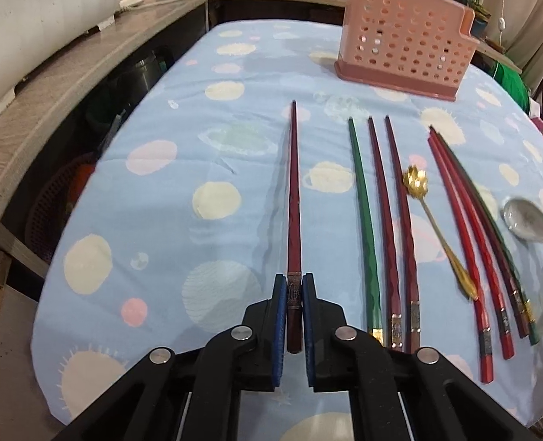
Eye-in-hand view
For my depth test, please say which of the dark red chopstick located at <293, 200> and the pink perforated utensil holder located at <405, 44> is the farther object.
The pink perforated utensil holder

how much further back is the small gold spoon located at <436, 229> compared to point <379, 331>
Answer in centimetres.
4.0 cm

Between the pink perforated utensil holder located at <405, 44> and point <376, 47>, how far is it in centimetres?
3.7 cm

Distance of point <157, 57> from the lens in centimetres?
52.5 cm

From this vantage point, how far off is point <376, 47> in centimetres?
25.1 cm

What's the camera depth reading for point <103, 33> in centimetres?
28.0 cm

